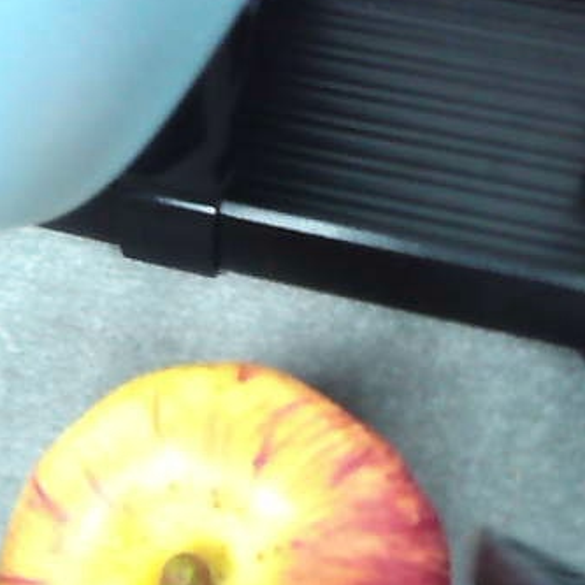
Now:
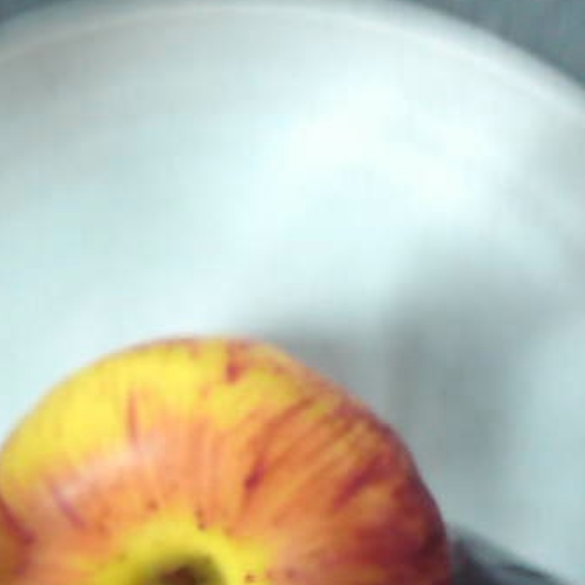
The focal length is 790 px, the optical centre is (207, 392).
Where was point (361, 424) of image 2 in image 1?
moved
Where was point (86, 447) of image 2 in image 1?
moved
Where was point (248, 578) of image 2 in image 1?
moved
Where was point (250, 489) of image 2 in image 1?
moved
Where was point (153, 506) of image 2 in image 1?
moved
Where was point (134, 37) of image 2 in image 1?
out of view
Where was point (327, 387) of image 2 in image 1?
moved
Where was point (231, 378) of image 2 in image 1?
moved
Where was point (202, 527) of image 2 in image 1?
moved
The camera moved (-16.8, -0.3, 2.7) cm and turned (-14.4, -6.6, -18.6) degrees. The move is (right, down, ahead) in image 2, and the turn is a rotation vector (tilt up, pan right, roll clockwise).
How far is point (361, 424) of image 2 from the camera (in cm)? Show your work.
Match in image 1: it moved, so can't triangulate
Estimated depth ~ 10.3 cm
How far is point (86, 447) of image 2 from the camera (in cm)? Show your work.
Match in image 1: it moved, so can't triangulate
Estimated depth ~ 10.1 cm
